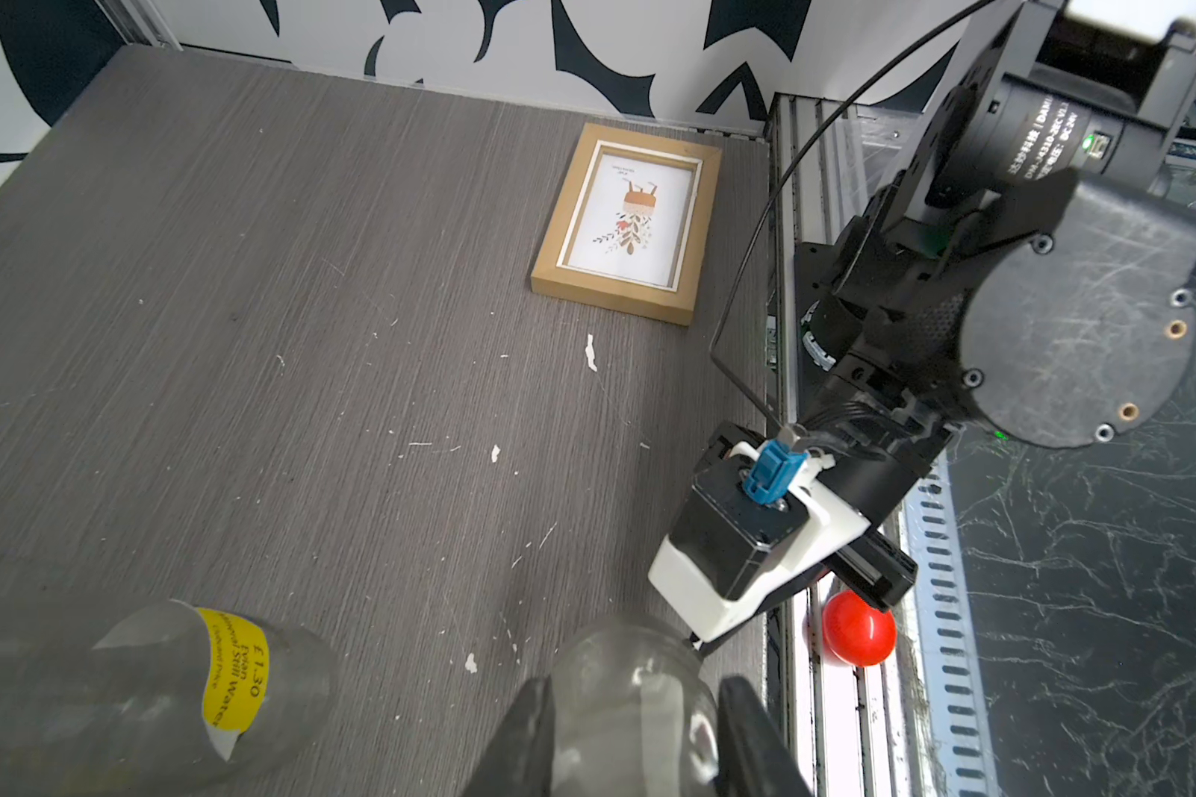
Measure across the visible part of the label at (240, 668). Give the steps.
Actual span ≈ 2.8 cm
Edges: (209, 671), (270, 667)
Apparent span = √((270 - 209)² + (671 - 667)²) = 61 px
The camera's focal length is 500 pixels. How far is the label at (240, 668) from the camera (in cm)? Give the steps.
Distance from the camera = focal length × actual span / apparent span = 500 × 2.8 / 61 = 23.0 cm
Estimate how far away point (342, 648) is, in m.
0.319
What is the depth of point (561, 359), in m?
0.414
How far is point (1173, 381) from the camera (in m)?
0.127
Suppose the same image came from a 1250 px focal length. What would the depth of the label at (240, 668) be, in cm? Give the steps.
Distance from the camera = focal length × actual span / apparent span = 1250 × 2.8 / 61 = 57.4 cm
